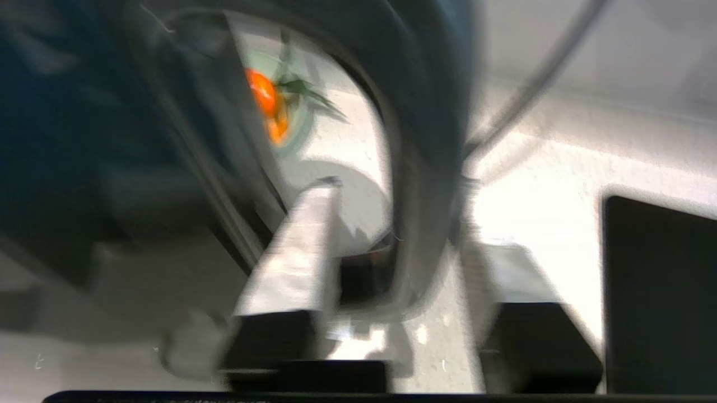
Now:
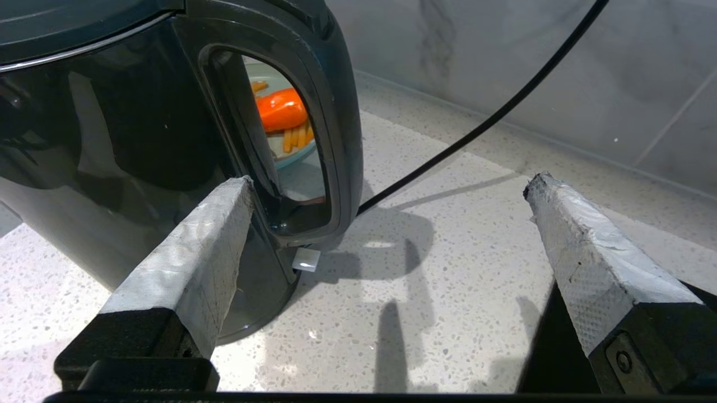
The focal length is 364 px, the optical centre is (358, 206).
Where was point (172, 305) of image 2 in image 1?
on the gripper
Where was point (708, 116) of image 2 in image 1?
out of view
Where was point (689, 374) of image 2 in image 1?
on the gripper
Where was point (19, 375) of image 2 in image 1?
out of view
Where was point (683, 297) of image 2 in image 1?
on the gripper
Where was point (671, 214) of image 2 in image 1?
[701, 155]
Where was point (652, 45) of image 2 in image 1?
out of view
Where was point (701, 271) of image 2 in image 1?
out of view
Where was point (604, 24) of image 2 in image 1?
out of view
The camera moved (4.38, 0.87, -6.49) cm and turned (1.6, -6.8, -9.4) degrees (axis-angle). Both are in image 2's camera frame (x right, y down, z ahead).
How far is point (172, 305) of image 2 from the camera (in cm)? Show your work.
Same point in image 1: it moves with the camera, so can't triangulate
Estimated depth ≈ 7.5 cm
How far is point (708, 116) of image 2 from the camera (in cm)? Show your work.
Same point in image 1: out of view, so can't triangulate
Estimated depth ≈ 29.0 cm
